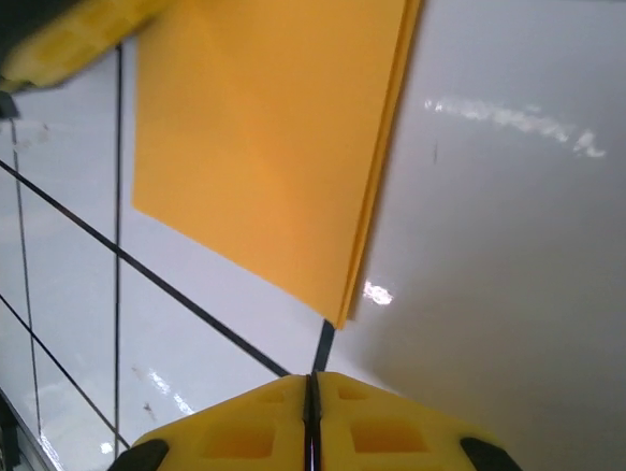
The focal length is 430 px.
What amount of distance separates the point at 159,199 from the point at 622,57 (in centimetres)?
12.6

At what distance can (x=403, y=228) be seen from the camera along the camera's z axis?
0.089m

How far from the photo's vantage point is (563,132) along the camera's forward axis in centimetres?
6.9

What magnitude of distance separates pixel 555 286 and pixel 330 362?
5.7cm

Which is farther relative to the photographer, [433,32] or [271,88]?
[271,88]

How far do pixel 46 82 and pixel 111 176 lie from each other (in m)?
0.058

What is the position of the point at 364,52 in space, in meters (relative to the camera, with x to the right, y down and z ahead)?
(0.010, -0.037, 0.086)

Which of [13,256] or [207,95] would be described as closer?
[207,95]

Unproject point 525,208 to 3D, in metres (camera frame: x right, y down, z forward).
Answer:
(0.037, -0.005, 0.074)

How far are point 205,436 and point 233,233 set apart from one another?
0.064 metres

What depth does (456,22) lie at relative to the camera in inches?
2.94

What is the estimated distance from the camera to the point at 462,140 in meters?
0.078

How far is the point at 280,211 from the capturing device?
0.109m

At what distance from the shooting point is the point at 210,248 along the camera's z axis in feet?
0.425

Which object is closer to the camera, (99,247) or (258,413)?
(258,413)

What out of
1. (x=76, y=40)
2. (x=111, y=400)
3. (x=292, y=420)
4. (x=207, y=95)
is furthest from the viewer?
(x=111, y=400)

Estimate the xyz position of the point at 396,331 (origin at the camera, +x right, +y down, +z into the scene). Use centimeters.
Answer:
(1.9, 2.1, 9.5)

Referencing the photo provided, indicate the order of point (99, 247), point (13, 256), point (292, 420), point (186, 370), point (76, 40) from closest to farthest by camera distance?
point (292, 420) → point (76, 40) → point (186, 370) → point (99, 247) → point (13, 256)

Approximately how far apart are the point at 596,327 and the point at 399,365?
0.130ft

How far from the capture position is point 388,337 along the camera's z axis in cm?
9.6

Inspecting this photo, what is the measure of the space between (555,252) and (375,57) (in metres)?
0.050

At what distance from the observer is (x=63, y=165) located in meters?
0.181

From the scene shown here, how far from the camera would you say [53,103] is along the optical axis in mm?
176
